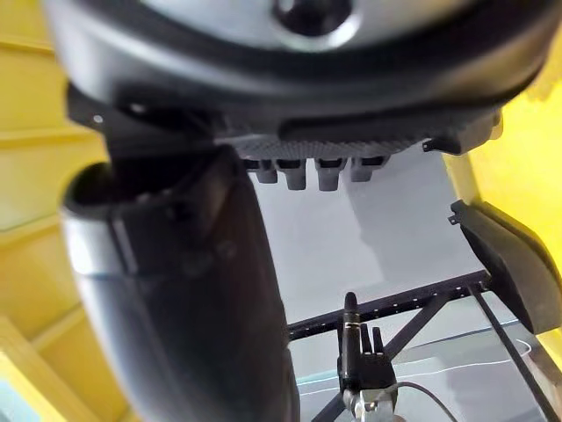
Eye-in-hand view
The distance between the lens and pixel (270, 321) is 6.8 cm.
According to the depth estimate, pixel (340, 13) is 4.8 cm from the camera.
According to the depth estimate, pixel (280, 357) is 7.3 cm from the camera.
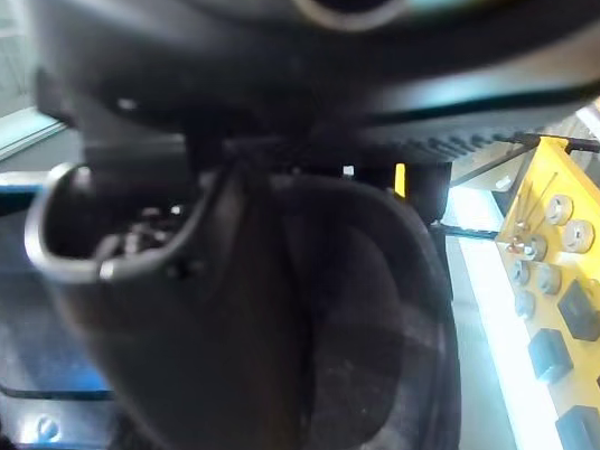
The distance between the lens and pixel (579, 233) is 78.4 cm.
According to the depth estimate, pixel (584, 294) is 71.6 cm from the camera.
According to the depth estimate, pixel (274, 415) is 7.0 cm from the camera.
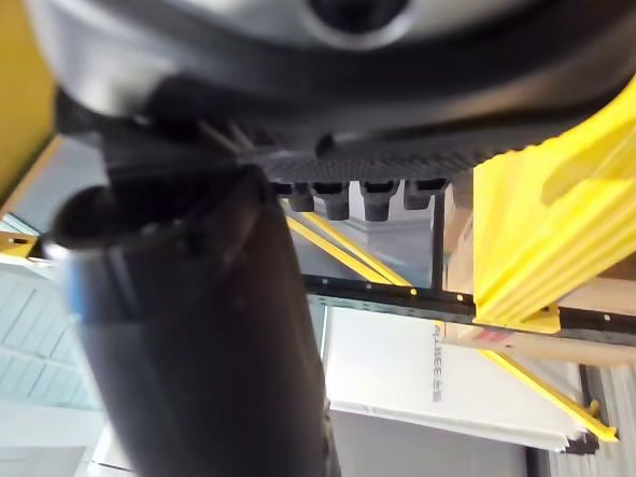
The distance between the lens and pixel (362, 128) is 6.2 cm.
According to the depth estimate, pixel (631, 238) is 17.8 cm from the camera.
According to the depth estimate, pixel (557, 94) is 5.4 cm from the camera.
